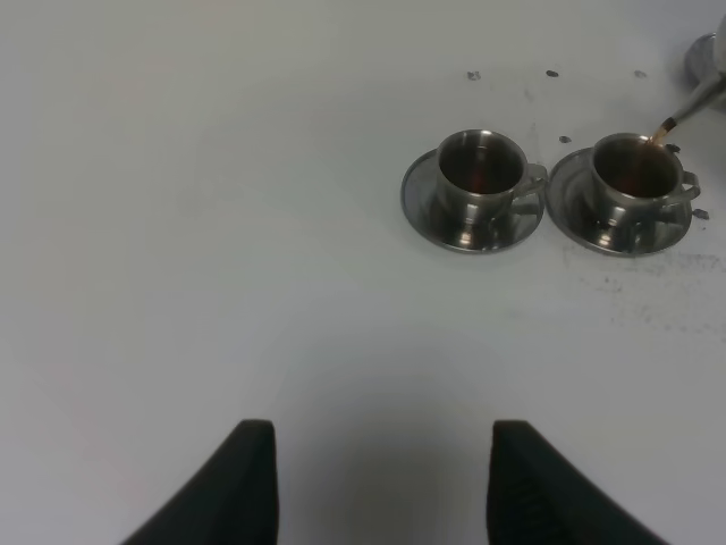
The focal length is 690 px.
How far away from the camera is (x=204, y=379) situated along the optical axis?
1.218ft

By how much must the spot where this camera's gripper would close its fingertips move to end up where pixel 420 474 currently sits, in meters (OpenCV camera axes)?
(0.022, 0.069, 0.222)

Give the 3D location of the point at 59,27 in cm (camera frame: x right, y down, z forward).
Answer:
(-24.3, -19.5, 54.5)

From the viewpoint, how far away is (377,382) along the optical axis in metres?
0.374

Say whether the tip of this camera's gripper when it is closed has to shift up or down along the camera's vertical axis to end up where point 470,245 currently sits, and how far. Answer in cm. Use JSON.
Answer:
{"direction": "up", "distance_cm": 4.9}

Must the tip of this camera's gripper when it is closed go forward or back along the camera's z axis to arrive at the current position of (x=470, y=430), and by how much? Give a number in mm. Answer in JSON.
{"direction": "forward", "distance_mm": 235}

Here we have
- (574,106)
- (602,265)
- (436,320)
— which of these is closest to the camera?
(436,320)

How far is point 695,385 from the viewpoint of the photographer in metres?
0.379

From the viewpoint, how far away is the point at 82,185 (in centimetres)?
44.9

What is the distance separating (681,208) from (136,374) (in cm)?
34.5

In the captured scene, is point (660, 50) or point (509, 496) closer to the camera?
point (509, 496)

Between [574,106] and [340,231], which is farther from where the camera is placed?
[574,106]

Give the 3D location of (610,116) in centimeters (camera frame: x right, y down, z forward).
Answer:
(17.6, -11.6, 50.5)

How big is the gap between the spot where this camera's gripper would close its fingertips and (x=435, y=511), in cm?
22.9

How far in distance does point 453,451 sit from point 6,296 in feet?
0.874

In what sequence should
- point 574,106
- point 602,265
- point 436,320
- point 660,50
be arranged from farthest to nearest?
point 660,50 > point 574,106 > point 602,265 > point 436,320

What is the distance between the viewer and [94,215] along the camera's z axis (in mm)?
434

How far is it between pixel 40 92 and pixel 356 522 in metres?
0.380

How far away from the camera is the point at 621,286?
0.416 metres

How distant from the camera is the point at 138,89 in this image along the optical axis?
1.655ft

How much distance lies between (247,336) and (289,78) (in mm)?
223

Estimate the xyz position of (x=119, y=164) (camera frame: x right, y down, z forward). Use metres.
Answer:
(-0.166, -0.075, 0.460)

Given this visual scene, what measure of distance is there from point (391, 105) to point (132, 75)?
0.193 meters

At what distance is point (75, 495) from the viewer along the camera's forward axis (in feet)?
1.095

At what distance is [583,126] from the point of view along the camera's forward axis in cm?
49.8

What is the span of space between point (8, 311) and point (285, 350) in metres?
0.159

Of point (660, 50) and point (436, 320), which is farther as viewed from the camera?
point (660, 50)
